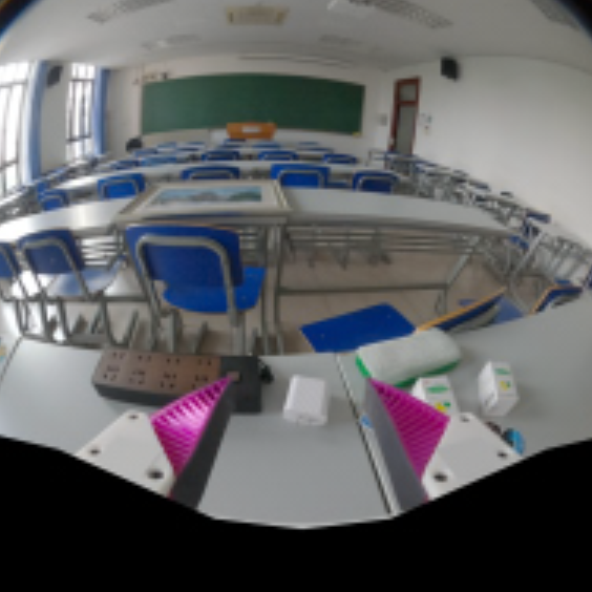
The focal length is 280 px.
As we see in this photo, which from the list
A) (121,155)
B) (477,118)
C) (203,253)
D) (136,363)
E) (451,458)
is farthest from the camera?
(121,155)

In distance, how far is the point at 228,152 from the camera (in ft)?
7.320

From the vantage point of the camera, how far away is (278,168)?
1.633 meters

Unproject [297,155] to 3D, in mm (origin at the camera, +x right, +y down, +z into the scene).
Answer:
(9, -1299, 2333)

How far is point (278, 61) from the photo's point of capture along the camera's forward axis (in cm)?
470.8

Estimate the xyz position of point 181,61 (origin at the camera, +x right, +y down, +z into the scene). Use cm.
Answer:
(-276.6, -539.4, 414.2)

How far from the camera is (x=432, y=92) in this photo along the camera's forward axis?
3.819 metres

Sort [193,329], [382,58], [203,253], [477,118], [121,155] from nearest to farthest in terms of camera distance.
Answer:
[203,253] < [193,329] < [477,118] < [382,58] < [121,155]

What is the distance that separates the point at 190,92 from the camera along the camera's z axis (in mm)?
4700

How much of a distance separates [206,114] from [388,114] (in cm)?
451.1

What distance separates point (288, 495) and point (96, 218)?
1.075m

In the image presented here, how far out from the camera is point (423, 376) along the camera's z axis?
0.342 m

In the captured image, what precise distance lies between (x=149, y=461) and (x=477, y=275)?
2.985m

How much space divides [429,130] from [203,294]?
5.545 metres

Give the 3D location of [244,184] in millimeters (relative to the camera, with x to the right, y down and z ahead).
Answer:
(-233, -493, 1139)

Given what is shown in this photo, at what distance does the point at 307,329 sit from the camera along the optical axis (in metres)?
0.936

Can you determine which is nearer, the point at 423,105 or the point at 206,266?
the point at 206,266

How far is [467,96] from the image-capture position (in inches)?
116.38

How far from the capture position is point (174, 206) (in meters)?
0.879

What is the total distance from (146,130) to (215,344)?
628.8 centimetres

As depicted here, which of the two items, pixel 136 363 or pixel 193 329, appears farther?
pixel 193 329

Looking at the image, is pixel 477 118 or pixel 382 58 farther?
pixel 382 58

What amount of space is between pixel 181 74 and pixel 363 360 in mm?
7130
